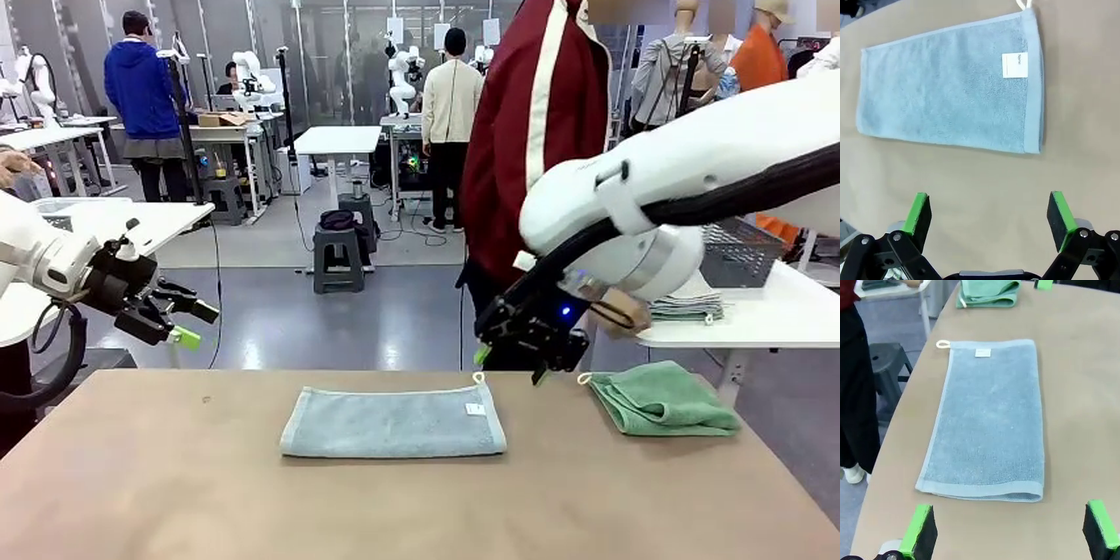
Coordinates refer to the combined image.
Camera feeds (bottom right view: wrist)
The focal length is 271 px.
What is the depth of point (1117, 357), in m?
0.58
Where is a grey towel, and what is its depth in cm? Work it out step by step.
Pixel: (988, 419)
Edges: (936, 417), (1043, 421)
Apparent size = √((1043 - 936)² + (421 - 417)²) = 107 px
True size ≈ 18.1 cm
Distance from the camera = focal length · true size / apparent size = 271 · 18.1 / 107 = 45.8 cm
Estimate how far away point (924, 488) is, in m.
0.37
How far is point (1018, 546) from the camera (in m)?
0.33
